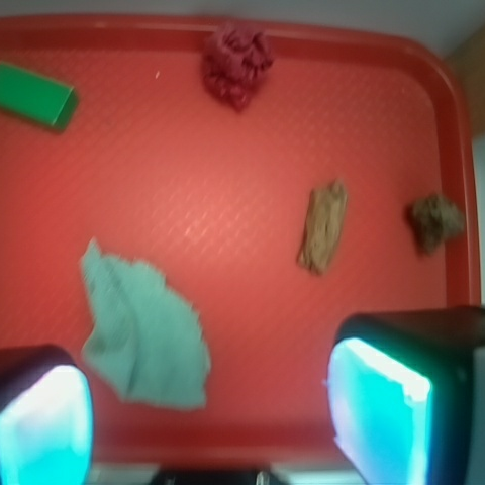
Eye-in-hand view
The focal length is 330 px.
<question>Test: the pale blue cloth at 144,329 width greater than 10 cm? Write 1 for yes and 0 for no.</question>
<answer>0</answer>
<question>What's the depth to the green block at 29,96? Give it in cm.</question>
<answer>About 22.1 cm.</answer>
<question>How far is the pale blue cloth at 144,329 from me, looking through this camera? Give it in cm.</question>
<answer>About 21.0 cm.</answer>
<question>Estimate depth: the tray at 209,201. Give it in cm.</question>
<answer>About 23.3 cm.</answer>
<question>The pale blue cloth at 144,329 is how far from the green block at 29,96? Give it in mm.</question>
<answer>About 177 mm.</answer>
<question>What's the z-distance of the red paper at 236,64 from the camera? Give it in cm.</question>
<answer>About 20.6 cm.</answer>
